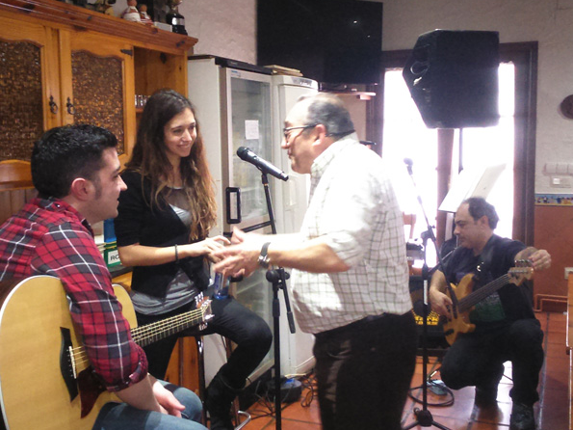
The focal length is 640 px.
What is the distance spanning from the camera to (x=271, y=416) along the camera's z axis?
3.45 meters

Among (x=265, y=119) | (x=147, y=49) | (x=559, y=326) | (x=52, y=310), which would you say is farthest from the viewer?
(x=559, y=326)

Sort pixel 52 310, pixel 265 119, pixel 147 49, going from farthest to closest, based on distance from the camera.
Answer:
pixel 265 119 → pixel 147 49 → pixel 52 310

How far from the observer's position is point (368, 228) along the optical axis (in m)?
1.83

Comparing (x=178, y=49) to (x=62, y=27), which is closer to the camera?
(x=62, y=27)

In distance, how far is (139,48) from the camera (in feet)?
10.5

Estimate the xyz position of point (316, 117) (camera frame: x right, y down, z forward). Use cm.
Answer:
(9, -30, 200)

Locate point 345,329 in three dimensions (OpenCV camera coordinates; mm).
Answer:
(173, 339, 1918)

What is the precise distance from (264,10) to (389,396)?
3708mm

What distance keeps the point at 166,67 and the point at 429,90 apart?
1.52m

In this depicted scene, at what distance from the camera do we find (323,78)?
519cm

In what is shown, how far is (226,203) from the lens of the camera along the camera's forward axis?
3325mm

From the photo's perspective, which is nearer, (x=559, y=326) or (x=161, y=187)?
(x=161, y=187)

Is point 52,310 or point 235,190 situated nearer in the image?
point 52,310

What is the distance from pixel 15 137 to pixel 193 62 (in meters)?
1.23

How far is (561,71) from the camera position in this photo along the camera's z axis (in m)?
5.42

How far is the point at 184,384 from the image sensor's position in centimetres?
315

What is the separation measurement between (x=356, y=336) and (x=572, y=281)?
2804 millimetres

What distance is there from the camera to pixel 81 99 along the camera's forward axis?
2599mm

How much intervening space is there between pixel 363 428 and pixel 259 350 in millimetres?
707

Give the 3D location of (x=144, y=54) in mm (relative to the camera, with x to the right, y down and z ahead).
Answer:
(-722, -818, 3247)

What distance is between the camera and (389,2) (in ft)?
18.9

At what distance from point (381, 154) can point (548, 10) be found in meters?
1.79
